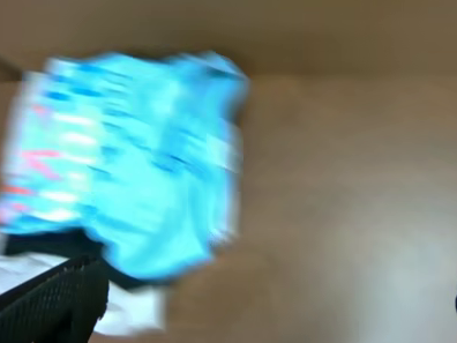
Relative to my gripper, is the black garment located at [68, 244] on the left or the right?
That's left.
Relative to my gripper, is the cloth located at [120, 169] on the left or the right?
That's left.
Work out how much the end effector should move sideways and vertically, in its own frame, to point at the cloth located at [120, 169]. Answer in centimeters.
Shift 15.6 centimeters to the left and 11.2 centimeters down.
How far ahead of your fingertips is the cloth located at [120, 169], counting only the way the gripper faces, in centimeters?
Roughly 24.4 centimeters.
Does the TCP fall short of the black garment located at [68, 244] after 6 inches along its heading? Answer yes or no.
yes
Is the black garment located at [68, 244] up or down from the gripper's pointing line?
It's down in the gripper's frame.
